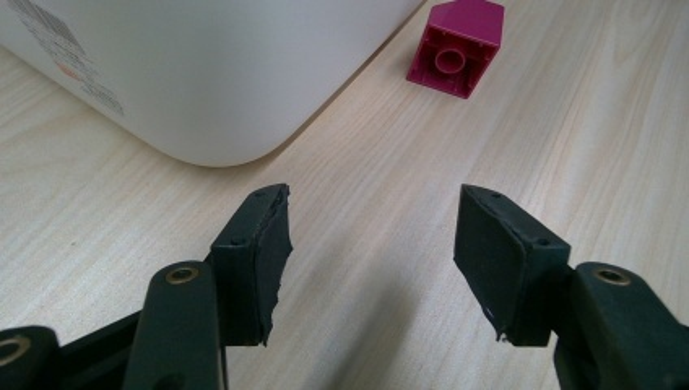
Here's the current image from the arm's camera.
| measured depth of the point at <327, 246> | 5.0 in |
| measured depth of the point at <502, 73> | 7.2 in |
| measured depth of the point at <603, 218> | 5.9 in |
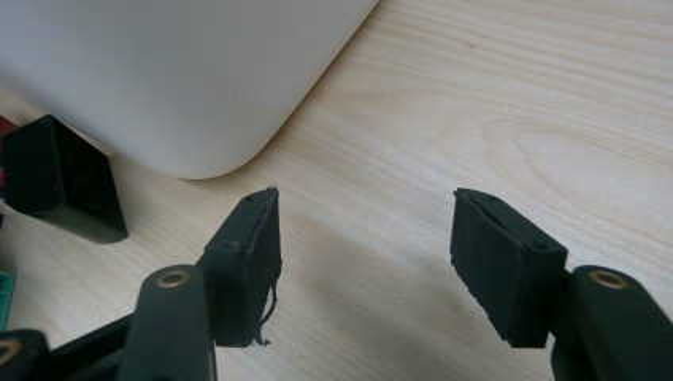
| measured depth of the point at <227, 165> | 5.1 in |
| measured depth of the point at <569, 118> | 5.4 in |
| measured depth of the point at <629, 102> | 5.4 in |
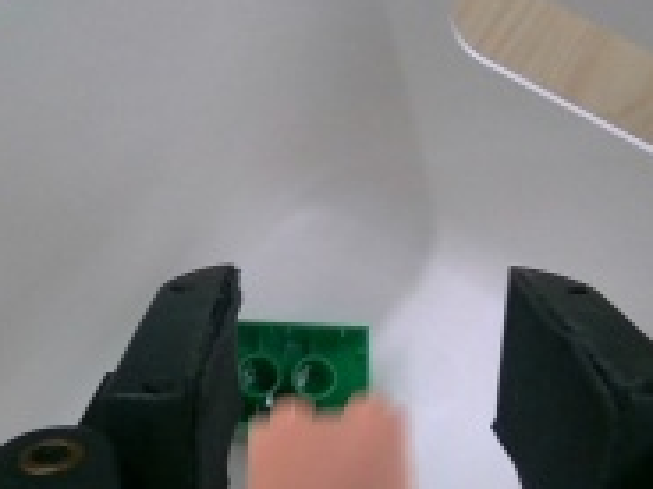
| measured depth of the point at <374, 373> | 9.7 in |
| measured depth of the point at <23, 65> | 5.4 in |
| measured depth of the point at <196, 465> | 3.0 in |
